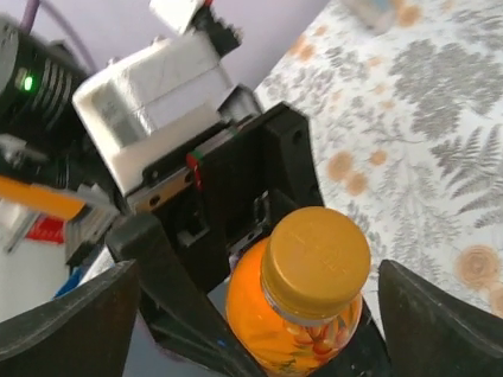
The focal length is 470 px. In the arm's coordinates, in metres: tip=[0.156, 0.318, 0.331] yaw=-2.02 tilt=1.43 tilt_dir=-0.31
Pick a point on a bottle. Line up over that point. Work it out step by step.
Bottle: at (294, 298)
Going straight down, the gripper lands at: (316, 291)
Gap right in the image ≈ -0.010 m
Gap up in the image ≈ 0.000 m
Image right, in the arm's axes = (cos(yaw), sin(yaw)) = (cos(-2.02), sin(-2.02)) = (-0.434, -0.901)
Image up, in the arm's axes = (-sin(yaw), cos(yaw)) = (0.901, -0.434)
Move = gap right × image right + gap up × image up = -0.010 × (-0.434, -0.901) + 0.000 × (0.901, -0.434) = (0.004, 0.009) m
Target = tip + move = (0.156, 0.318) + (0.004, 0.009) = (0.160, 0.327) m
Distance to move = √(0.004² + 0.009²) = 0.010 m
Already lined up (within 0.02 m)? 0.010 < 0.02, so yes
